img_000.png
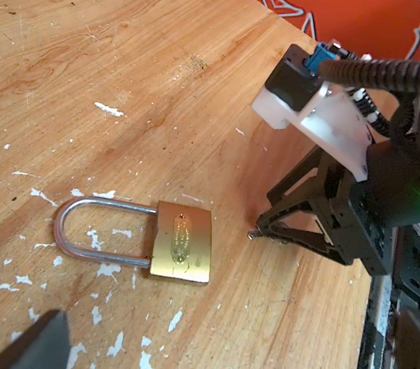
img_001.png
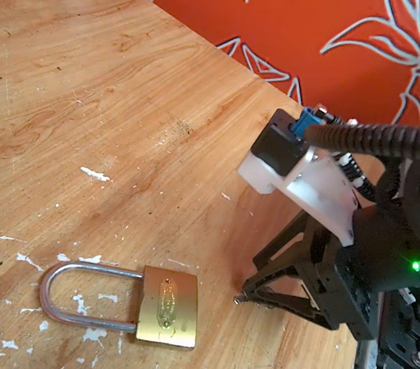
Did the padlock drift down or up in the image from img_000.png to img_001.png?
down

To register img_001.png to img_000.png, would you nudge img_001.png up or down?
up

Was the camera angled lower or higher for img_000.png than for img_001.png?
lower

